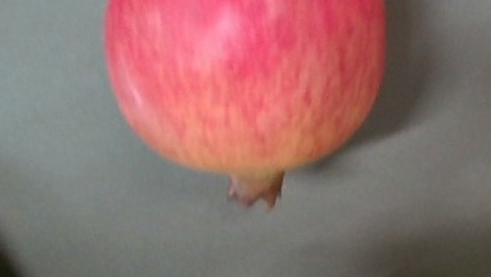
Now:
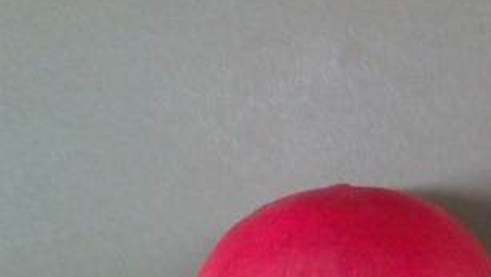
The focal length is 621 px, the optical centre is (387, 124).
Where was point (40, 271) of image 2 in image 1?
out of view
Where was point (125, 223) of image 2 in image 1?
[41, 13]
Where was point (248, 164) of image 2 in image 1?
out of view
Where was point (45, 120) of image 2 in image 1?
out of view
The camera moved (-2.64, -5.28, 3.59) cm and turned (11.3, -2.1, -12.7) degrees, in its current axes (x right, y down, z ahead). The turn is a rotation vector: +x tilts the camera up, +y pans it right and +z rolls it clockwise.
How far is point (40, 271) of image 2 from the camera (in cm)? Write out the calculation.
Match in image 1: out of view, so can't triangulate
Depth by eye ≈ 20.3 cm
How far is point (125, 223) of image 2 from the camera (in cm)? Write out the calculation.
Match in image 1: (41, 13)
Lens distortion: small
Corrected for the turn = (41, 13) rotated by (-11.3, 2.1, 12.7) degrees = (97, 69)
Disparity in y = 69 - 223 = -154 px
Pixels from centre = 69 - 124 = -55 px
Depth = (focal length · move down - pixels from centre · move ahead) / disparity = (621 · (-5.28) - (-55) · 3.59) / (-154) = (-3278.88 - (-197.45)) / (-154) = -3081.43 / (-154) = 20.0 cm
